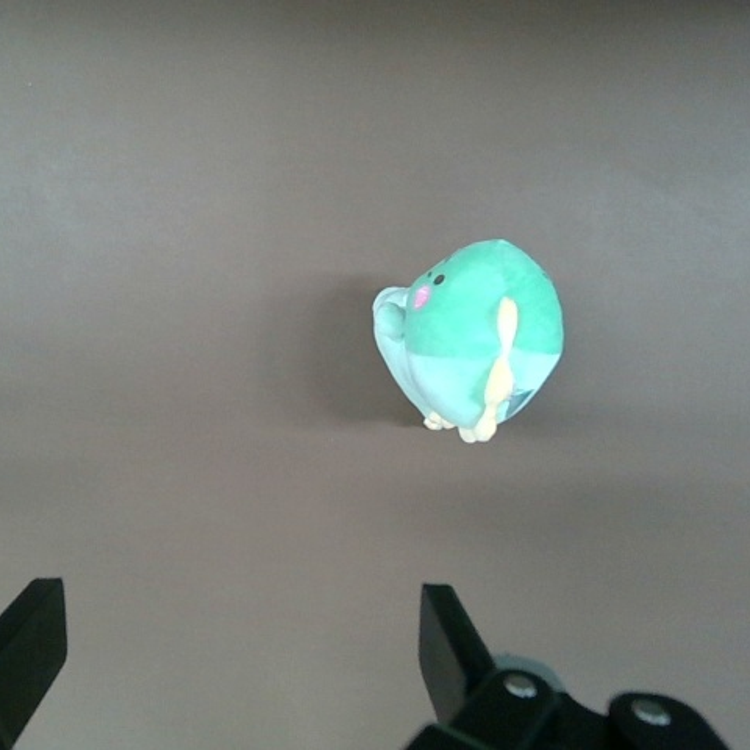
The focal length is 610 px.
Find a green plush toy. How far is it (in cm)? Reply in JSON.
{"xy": [469, 339], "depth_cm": 37.7}
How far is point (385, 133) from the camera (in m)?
0.53
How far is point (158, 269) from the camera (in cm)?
55.1
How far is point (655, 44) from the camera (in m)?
0.51
